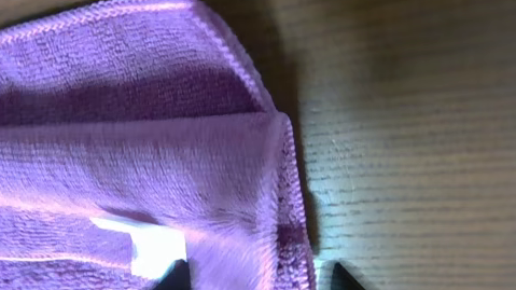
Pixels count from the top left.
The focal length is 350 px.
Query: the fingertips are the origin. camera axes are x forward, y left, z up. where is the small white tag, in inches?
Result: (1.3, 1.5, 0.2)
